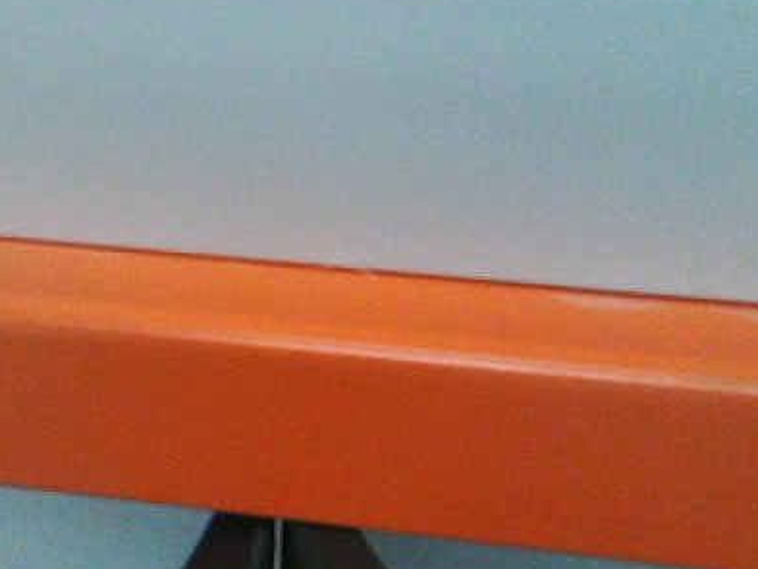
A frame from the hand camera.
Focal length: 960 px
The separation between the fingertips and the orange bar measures 0.05 meters.
